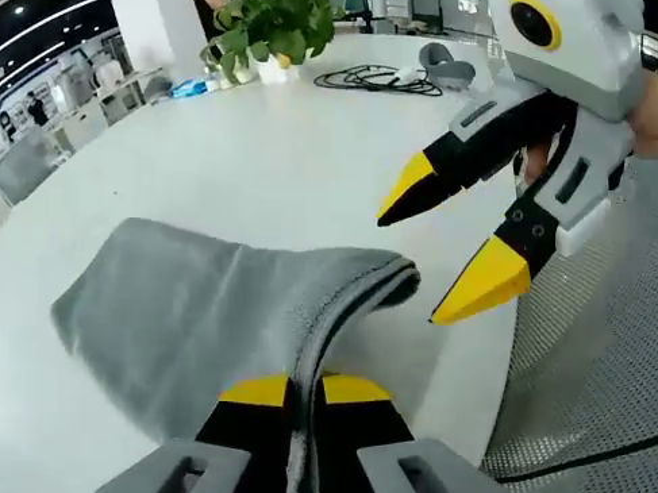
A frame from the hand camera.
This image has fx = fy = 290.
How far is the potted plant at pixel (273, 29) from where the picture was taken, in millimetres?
Approx. 528 millimetres.
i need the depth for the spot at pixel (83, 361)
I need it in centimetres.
Approx. 19.7 centimetres.
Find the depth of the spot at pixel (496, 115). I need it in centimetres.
Approx. 13.1 centimetres.
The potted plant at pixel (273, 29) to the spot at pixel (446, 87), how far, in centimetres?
Approx. 43.6 centimetres.
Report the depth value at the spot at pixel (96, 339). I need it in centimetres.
Approx. 21.6 centimetres.
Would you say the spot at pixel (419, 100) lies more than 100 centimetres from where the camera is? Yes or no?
No.
